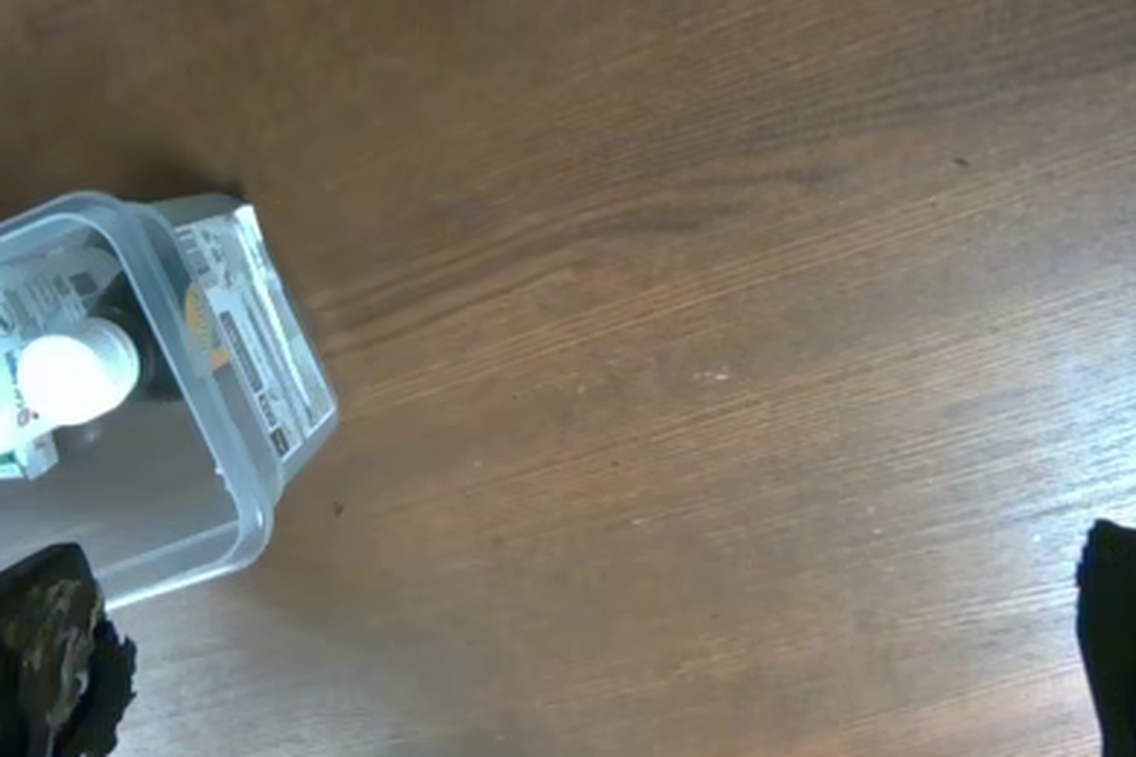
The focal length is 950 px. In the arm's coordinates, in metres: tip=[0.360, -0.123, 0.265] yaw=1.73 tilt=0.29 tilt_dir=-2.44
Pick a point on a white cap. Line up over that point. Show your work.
White cap: at (77, 368)
Going straight down, the gripper lands at: (665, 216)
Gap right in the image ~ -0.172 m
Gap up in the image ~ -0.035 m
Image right, in the arm's axes = (cos(yaw), sin(yaw)) = (cos(1.73), sin(1.73)) = (-0.159, 0.987)
Image up, in the arm's axes = (-sin(yaw), cos(yaw)) = (-0.987, -0.159)
Move = gap right * image right + gap up * image up = -0.172 * (-0.159, 0.987) + (-0.035) * (-0.987, -0.159) = (0.062, -0.164) m
Goal = tip + move = (0.360, -0.123) + (0.062, -0.164) = (0.422, -0.287) m
Length of the move = sqrt(0.062**2 + (-0.164)**2) = 0.175 m
Lined up before moving (within 0.02 m)? 0.175 >= 0.02, so no
